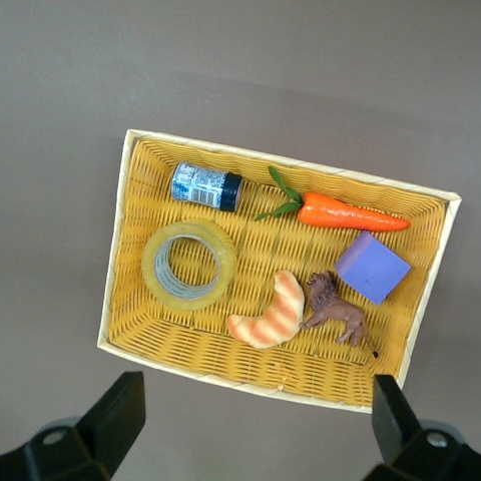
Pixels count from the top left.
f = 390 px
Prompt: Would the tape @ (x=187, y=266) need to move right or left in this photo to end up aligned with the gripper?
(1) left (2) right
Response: 2

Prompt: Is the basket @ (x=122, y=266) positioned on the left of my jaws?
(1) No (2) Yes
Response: 2

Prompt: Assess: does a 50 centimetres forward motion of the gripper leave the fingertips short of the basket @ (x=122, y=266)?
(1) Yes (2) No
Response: 2

